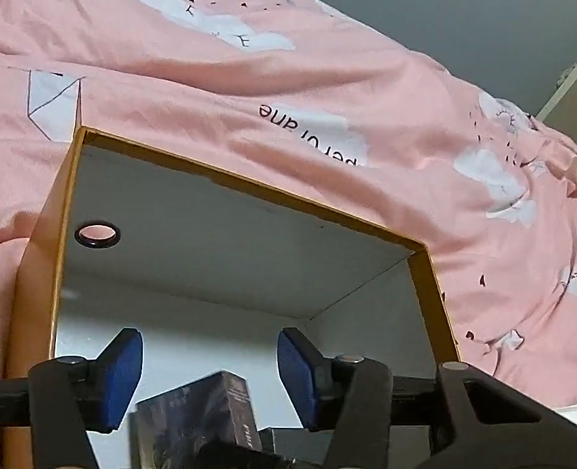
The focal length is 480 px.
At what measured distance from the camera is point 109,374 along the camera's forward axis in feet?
0.325

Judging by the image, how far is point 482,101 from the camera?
1124 millimetres

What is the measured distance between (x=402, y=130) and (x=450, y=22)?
1.582 m

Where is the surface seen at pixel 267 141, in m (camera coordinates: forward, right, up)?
(0.444, -0.019, 0.086)

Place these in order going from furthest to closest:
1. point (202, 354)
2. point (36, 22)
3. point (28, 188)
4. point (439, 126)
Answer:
point (439, 126) → point (36, 22) → point (202, 354) → point (28, 188)

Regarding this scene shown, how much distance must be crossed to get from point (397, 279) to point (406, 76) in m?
0.429

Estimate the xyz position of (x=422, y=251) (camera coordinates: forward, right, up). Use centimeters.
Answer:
(29.3, 8.4, -1.0)

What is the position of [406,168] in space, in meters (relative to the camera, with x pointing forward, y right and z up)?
(0.560, 0.141, 0.077)

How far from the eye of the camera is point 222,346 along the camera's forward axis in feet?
0.986

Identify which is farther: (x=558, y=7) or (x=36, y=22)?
(x=558, y=7)

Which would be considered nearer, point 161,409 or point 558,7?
point 161,409

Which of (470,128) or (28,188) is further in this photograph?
(470,128)

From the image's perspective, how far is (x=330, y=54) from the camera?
586 mm

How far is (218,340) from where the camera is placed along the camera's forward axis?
11.85 inches

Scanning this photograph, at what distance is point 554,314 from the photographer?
60.0 cm

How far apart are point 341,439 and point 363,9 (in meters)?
2.022

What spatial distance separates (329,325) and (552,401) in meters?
0.255

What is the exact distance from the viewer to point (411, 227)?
49.7cm

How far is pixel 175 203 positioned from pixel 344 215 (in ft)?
0.291

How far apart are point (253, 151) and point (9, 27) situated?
0.261 m

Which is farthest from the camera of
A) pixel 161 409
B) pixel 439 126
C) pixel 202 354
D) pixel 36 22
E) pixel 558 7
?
pixel 558 7

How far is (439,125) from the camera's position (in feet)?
2.096

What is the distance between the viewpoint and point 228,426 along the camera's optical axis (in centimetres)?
19.9
